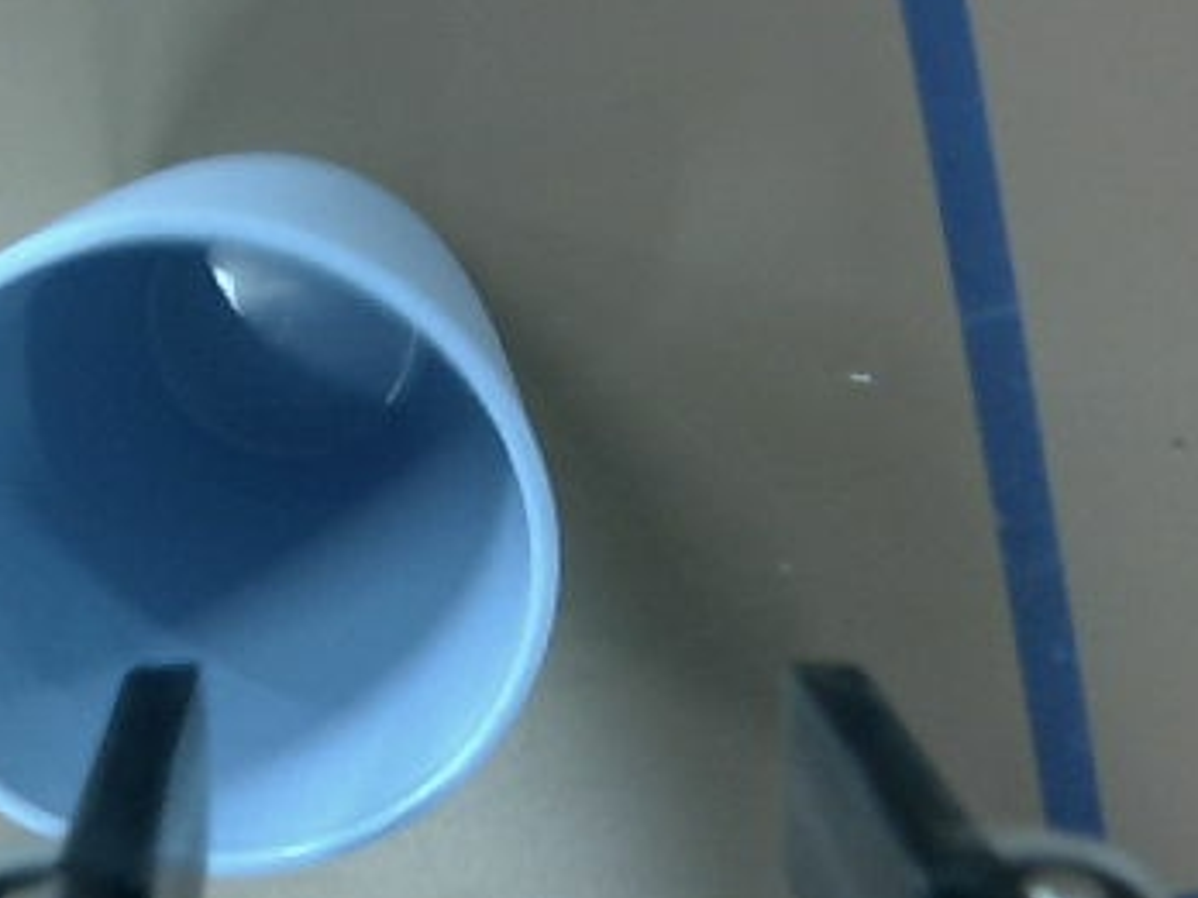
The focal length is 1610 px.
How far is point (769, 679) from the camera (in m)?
0.29
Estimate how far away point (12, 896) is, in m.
0.11
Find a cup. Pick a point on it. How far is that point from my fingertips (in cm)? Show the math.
Where the fingertips would meet: at (498, 757), depth ≈ 15.9 cm
Cup: at (211, 424), depth ≈ 27.9 cm
Ahead = object depth - fingertip depth = 27.9 - 15.9 = 12.0 cm
Right of the fingertips ≈ -4.1 cm
Down from the fingertips ≈ -2.8 cm
Straight-line distance = sqrt(ahead^2 + right^2 + down^2) = sqrt(12.0^2 + (-4.1)^2 + (-2.8)^2) = 13.0 cm
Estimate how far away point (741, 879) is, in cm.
29.8
